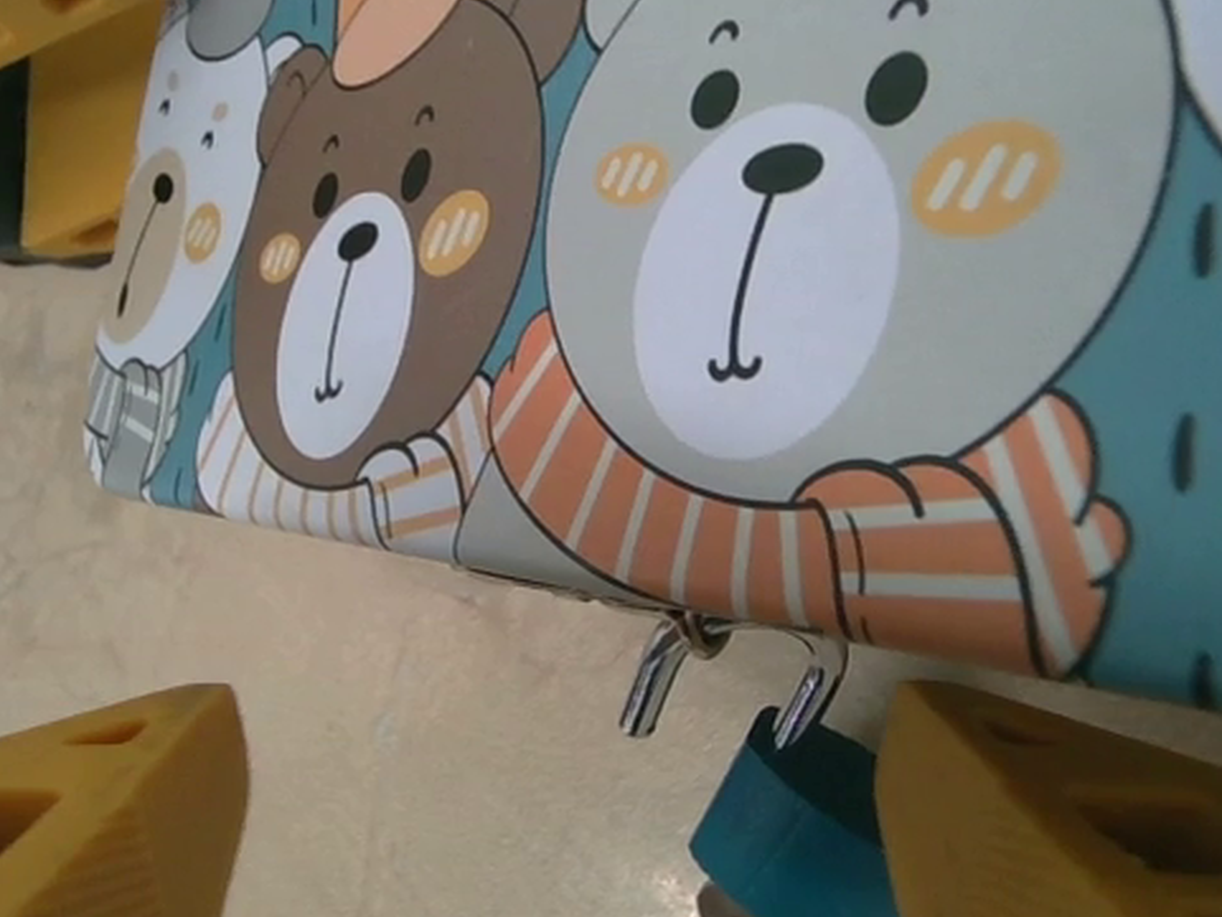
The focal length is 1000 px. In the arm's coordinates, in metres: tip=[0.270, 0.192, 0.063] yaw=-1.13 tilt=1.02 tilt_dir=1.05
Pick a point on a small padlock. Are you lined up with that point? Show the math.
Small padlock: pixel (796, 847)
Going straight down, the gripper lands at: (761, 721)
Gap right in the image ≈ 0.004 m
Gap up in the image ≈ -0.012 m
Image right, in the arm's axes = (cos(yaw), sin(yaw)) = (cos(-1.13), sin(-1.13)) = (0.427, -0.904)
Image up, in the arm's axes = (-sin(yaw), cos(yaw)) = (0.904, 0.427)
Move = gap right × image right + gap up × image up = 0.004 × (0.427, -0.904) + (-0.012) × (0.904, 0.427) = (-0.009, -0.009) m
New position = tip + move = (0.270, 0.192) + (-0.009, -0.009) = (0.261, 0.183) m
Distance to move = √((-0.009)² + (-0.009)²) = 0.013 m
Lined up (within 0.02 m)? 0.013 < 0.02, so yes
